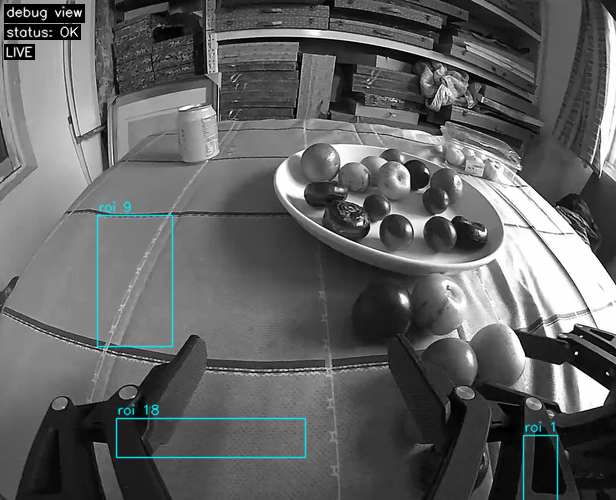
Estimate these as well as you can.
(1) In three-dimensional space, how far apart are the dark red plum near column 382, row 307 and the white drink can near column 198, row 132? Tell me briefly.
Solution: Roughly 34.9 centimetres.
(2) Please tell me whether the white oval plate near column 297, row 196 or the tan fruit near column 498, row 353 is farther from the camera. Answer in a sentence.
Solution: It would be the white oval plate.
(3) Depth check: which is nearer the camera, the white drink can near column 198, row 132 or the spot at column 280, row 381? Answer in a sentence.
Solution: It's the spot at column 280, row 381.
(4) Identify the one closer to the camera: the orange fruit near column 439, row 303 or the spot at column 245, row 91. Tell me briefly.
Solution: Should be the orange fruit near column 439, row 303.
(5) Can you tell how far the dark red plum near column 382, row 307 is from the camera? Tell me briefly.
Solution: Somewhere near 15.3 centimetres.
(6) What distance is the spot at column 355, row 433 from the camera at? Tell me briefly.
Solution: 12.1 centimetres, roughly.
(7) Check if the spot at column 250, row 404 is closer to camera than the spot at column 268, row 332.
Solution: yes
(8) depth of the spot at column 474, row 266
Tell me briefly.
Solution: Maybe 17.8 centimetres.
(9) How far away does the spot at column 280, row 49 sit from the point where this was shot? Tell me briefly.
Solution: About 102.1 centimetres.
